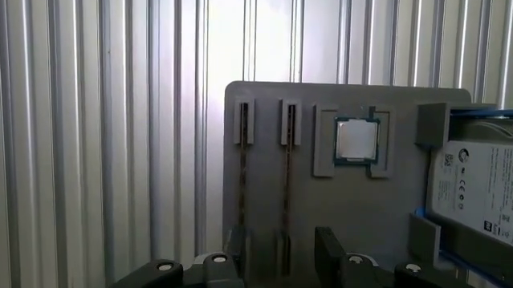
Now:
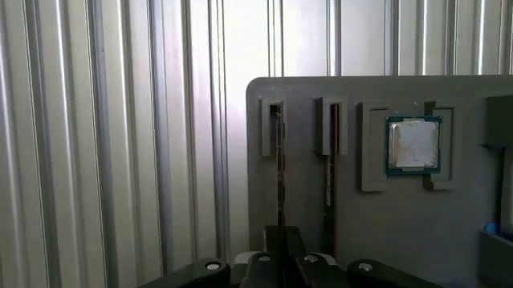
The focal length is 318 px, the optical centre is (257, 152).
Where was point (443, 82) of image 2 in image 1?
[382, 90]
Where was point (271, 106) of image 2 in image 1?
[242, 104]
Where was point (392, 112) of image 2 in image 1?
[340, 113]
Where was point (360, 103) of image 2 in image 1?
[315, 105]
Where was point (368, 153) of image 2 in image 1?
[320, 145]
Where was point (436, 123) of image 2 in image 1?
[375, 124]
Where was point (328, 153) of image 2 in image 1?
[286, 143]
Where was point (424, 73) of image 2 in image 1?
[370, 83]
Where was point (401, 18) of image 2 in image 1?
[352, 38]
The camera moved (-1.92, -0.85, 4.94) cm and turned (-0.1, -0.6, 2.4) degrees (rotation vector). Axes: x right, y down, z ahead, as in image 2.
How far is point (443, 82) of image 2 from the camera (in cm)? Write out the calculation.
Match in image 1: (382, 90)
Lens distortion: small
With the camera's turn undone = (382, 90) rotated by (0.1, 0.6, -2.4) degrees = (383, 84)
Disparity in x = 383 - 443 = -60 px
Pixels from centre = 383 - 257 = 126 px
Depth = (focal length * move right - pixels from centre * move ahead) / disparity = (318 * (-1.92) - 126 * 4.94) / (-60) = (-610.56 - 622.44) / (-60) = -1233 / (-60) = 20.6 cm
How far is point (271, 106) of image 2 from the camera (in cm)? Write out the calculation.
Match in image 1: (242, 104)
Lens distortion: small
With the camera's turn undone = (242, 104) rotated by (0.1, 0.6, -2.4) degrees = (243, 104)
Disparity in x = 243 - 271 = -28 px
Pixels from centre = 243 - 257 = -14 px
Depth = (focal length * move right - pixels from centre * move ahead) / disparity = (318 * (-1.92) - (-14) * 4.94) / (-28) = (-610.56 - (-69.16)) / (-28) = -541.4 / (-28) = 19.3 cm
